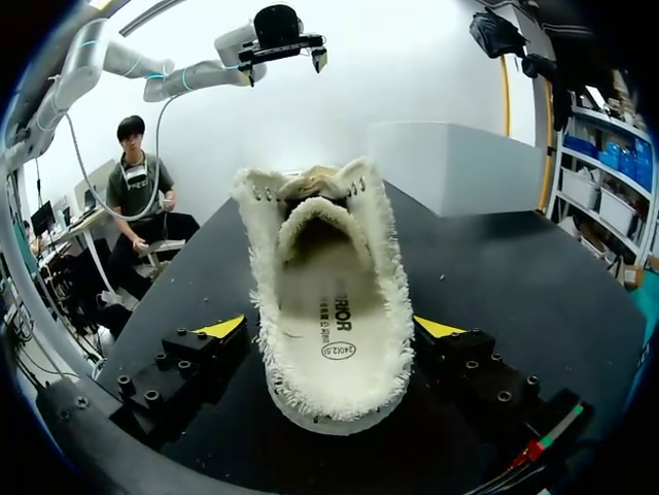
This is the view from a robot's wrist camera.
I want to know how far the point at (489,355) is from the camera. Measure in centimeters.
Around 5.8 centimeters.
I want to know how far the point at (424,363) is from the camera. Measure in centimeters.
Around 8.2 centimeters.
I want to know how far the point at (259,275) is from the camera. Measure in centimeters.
Around 9.7 centimeters.
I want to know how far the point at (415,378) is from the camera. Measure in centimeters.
Around 10.0 centimeters.
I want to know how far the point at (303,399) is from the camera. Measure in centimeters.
Around 6.1 centimeters.
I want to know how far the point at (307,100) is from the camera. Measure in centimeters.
Around 124.9 centimeters.
